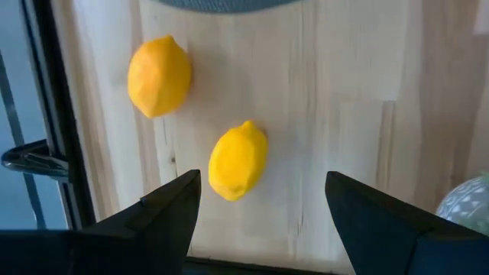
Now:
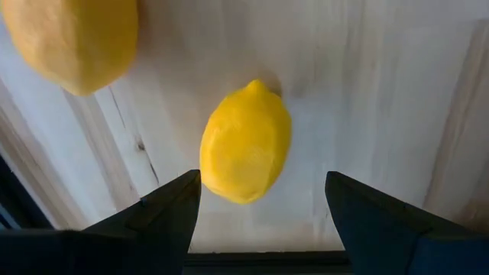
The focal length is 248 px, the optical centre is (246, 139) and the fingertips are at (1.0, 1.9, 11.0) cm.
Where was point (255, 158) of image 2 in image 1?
[241, 165]
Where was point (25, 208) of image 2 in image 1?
[84, 199]
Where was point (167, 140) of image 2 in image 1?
[191, 157]
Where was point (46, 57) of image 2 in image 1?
[142, 94]
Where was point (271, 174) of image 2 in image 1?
[251, 177]
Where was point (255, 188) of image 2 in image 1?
[239, 186]
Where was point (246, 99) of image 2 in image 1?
[241, 130]
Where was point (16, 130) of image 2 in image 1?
[98, 138]
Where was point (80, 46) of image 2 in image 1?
[159, 90]
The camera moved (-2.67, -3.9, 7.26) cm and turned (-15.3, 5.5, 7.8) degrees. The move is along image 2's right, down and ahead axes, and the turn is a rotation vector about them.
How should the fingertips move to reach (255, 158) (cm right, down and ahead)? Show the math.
Same point in image 1: (241, 165)
Lens distortion: small
Corrected for the turn = (241, 165) rotated by (15.3, -5.5, -7.8) degrees = (216, 101)
Disparity in y = 101 - 158 = -57 px
Pixels from centre = 101 - 139 = -38 px
Depth = (focal length * move down - pixels from centre * move ahead) / disparity = (248 * (-3.9) - (-38) * 7.26) / (-57) = (-967.2 - (-275.88)) / (-57) = -691.32 / (-57) = 12.1 cm
Right of the camera = (x - centre x) * depth / focal length = (255 - 246) * 12.1 / 248 = 0.4 cm
Down from the camera = (y - centre y) * depth / focal length = (158 - 139) * 12.1 / 248 = 0.9 cm
Offset = (right, down, depth) - fingertips = (0.4, 0.9, 12.1) - (1.0, 1.9, 11.0) = (-0.6, -1.0, 1.1) cm
Between the fingers? maybe
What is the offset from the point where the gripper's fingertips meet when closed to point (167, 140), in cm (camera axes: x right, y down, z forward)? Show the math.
Same point in image 1: (191, 157)
Lens distortion: small
Corrected for the turn = (191, 157) rotated by (15.3, -5.5, -7.8) degrees = (163, 99)
Disparity in y = 99 - 140 = -41 px
Pixels from centre = 99 - 139 = -40 px
Depth = (focal length * move down - pixels from centre * move ahead) / disparity = (248 * (-3.9) - (-40) * 7.26) / (-41) = (-967.2 - (-290.4)) / (-41) = -676.8 / (-41) = 16.5 cm
Right of the camera = (x - centre x) * depth / focal length = (167 - 246) * 16.5 / 248 = -5.3 cm
Down from the camera = (y - centre y) * depth / focal length = (140 - 139) * 16.5 / 248 = 0.1 cm
Offset = (right, down, depth) - fingertips = (-5.3, 0.1, 16.5) - (1.0, 1.9, 11.0) = (-6.3, -1.8, 5.5) cm
Between the fingers? no
